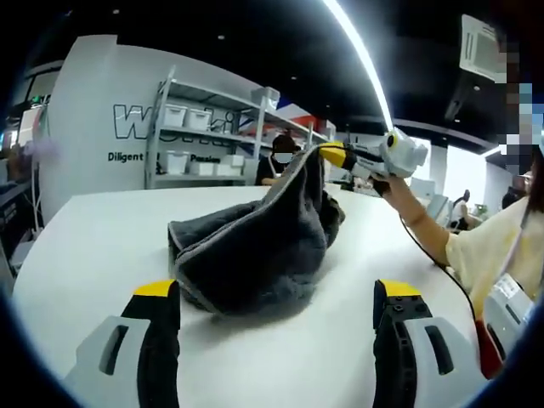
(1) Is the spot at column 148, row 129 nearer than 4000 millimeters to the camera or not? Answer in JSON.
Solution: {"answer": true}
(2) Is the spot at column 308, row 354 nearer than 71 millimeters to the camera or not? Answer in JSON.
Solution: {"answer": false}
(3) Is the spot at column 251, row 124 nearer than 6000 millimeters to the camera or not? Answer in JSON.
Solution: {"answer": true}
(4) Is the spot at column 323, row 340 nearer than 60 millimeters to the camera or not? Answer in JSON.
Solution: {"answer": false}
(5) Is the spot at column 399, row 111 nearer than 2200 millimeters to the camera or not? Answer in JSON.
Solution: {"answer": false}
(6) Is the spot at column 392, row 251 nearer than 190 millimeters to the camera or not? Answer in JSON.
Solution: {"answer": false}
